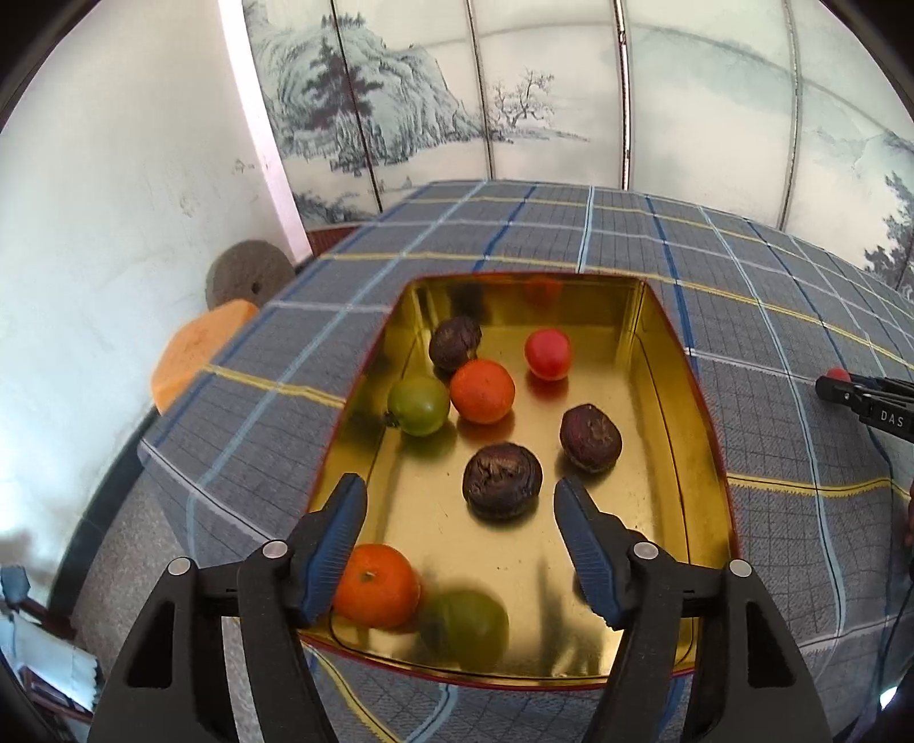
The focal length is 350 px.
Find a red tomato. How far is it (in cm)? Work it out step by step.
Location: (547, 349)
Opposite edges: (548, 328), (548, 380)
Apparent size = 380 - 328 = 52 px
Real size ≈ 3.3 cm
Depth = focal length × real size / apparent size = 350 × 3.3 / 52 = 22.2 cm
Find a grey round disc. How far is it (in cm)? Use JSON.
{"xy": [252, 272], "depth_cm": 130.9}
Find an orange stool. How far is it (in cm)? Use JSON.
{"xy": [198, 342], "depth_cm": 67.2}
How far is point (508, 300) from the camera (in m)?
0.25
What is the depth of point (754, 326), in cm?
24.1
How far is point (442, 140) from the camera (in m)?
1.02
